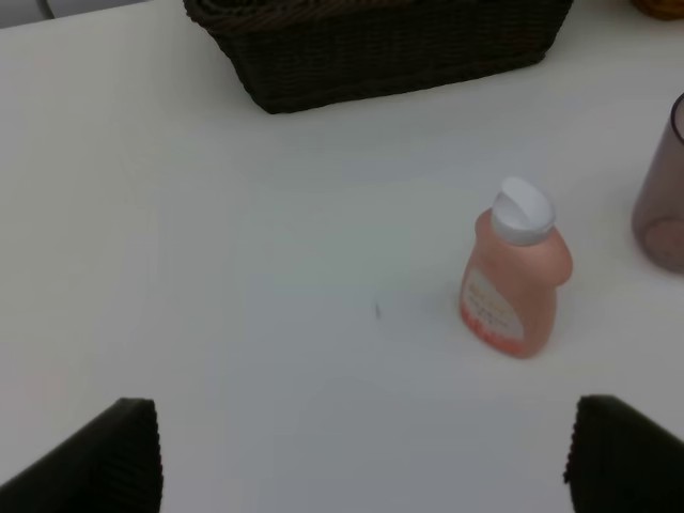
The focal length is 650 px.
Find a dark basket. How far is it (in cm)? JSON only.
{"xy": [374, 55], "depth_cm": 46.0}
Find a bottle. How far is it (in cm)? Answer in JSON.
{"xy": [513, 282], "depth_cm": 31.8}
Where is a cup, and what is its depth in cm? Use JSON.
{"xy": [663, 204], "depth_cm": 36.3}
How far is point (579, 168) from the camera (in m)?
0.45
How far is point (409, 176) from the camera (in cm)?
45.5
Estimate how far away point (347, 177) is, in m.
0.46
